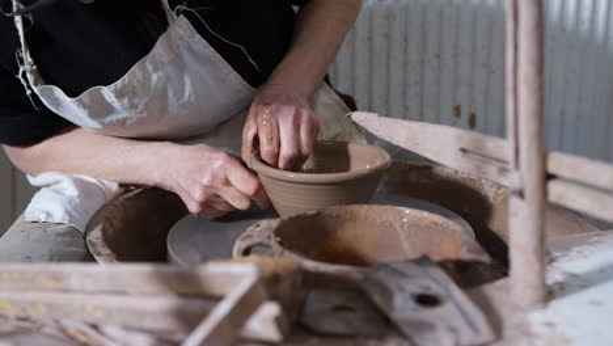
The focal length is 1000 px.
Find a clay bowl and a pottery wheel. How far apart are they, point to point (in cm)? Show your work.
Clay bowl: pixel (359, 239), depth ≈ 93.5 cm
Pottery wheel: pixel (235, 223), depth ≈ 116.2 cm
Gap in the image plane ≈ 13.3 cm
Depth gap = 116.2 - 93.5 = 22.7 cm
Total distance = sqrt(gap in the image plane^2 + depth gap^2) = sqrt(13.3^2 + 22.7^2) = 26.3 cm
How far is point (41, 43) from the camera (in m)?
1.225
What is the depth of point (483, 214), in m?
1.200
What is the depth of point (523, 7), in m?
0.765
